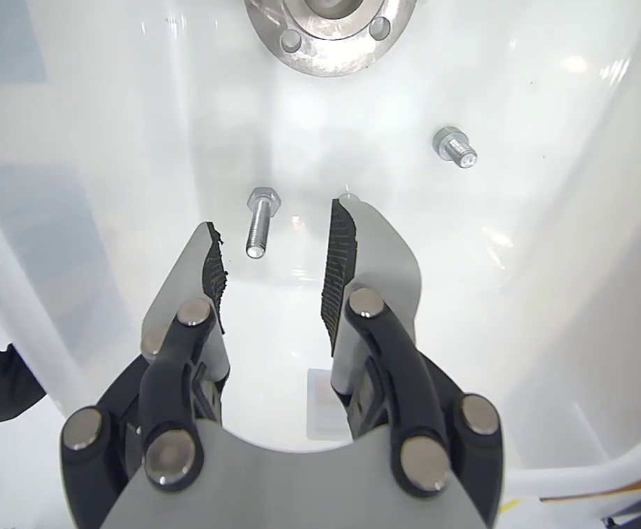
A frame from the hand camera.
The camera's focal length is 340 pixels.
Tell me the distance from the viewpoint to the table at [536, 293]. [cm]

20 centimetres

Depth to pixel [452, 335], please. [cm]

23 centimetres

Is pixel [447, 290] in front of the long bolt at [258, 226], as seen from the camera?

nope

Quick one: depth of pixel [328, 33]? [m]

0.09 metres

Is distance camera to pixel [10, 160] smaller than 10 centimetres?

nope

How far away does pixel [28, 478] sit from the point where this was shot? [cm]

237 centimetres

